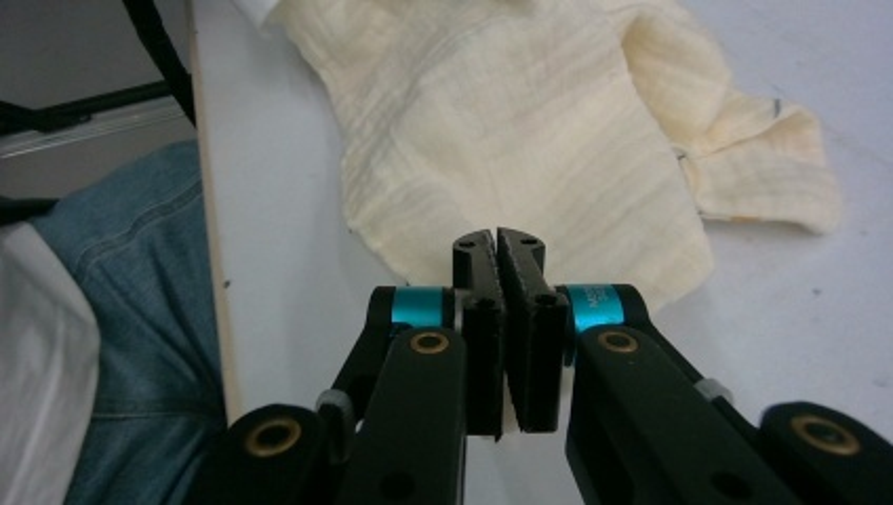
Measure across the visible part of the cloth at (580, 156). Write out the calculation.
True size ≈ 19.9 cm
Opposite edges: (342, 156), (824, 156)
Size in the image = 824 - 342 = 482 px
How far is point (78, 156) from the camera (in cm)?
113.4
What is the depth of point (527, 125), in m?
0.166
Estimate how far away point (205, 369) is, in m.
0.294
